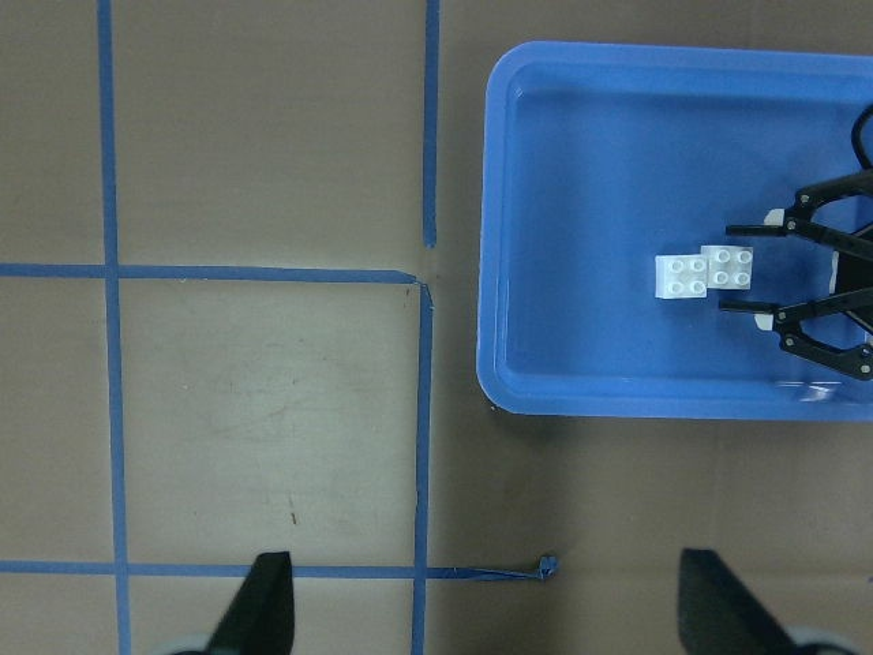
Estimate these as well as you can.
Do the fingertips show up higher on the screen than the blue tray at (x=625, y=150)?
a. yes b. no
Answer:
b.
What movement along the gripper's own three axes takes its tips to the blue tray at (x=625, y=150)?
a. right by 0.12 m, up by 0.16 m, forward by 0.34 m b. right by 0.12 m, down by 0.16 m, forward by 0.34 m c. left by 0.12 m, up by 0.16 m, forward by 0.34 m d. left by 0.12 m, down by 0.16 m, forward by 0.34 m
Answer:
a.
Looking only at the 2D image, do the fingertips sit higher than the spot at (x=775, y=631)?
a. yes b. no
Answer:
a.
